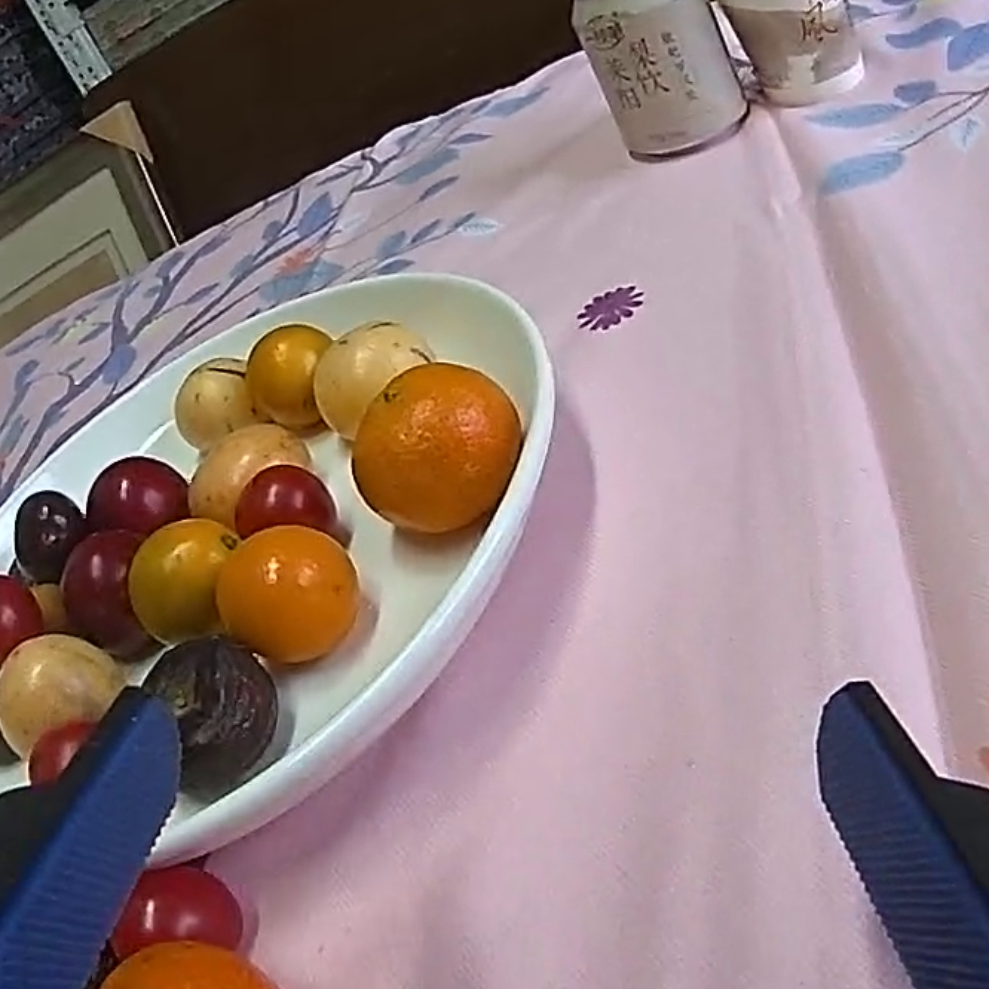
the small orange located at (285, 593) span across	3.7 cm
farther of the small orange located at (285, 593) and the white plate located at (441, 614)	The small orange
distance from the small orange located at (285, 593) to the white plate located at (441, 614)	5.4 cm
